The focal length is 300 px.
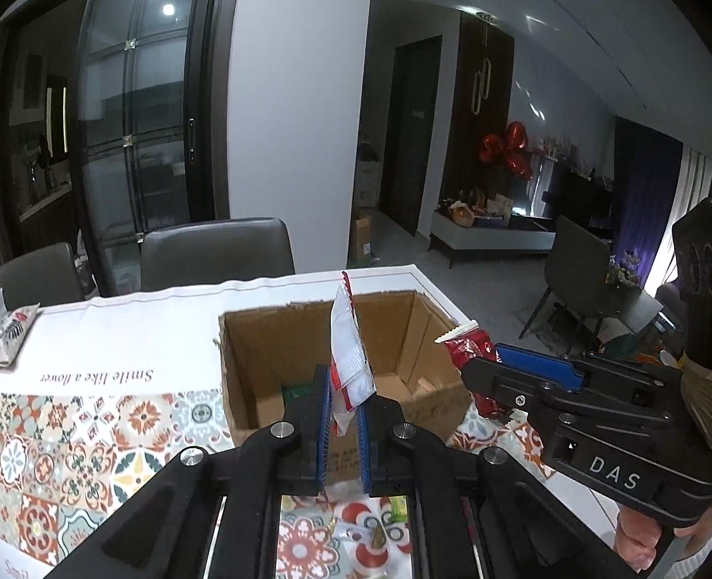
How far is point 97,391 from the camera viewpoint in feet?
1.02

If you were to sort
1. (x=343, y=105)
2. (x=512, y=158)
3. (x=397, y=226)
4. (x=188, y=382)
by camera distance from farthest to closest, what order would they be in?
(x=397, y=226)
(x=512, y=158)
(x=343, y=105)
(x=188, y=382)

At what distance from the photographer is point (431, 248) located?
273.4cm

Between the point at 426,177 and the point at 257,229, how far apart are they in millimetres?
2406

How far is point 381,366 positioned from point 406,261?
2.10m

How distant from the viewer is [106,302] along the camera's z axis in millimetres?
491

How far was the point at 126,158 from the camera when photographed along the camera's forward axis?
98.0 centimetres

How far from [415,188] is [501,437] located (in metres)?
2.86

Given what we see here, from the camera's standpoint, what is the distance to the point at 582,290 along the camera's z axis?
1.17 m

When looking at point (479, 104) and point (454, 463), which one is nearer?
point (454, 463)

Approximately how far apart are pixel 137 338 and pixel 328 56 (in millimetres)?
1282

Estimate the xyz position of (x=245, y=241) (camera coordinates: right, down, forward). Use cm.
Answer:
(-25.4, -11.2, 64.4)

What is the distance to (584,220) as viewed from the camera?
114.14 inches

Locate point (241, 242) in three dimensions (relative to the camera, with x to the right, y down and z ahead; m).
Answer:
(-0.263, -0.109, 0.642)

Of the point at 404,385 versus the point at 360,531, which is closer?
the point at 360,531

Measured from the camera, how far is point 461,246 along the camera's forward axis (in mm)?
2330

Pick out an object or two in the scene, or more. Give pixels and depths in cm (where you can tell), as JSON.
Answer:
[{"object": "patterned bag", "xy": [6, 333]}, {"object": "open cardboard box", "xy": [270, 338], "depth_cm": 31.3}, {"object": "patterned tablecloth", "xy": [58, 434]}]

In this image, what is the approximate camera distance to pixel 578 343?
1535mm
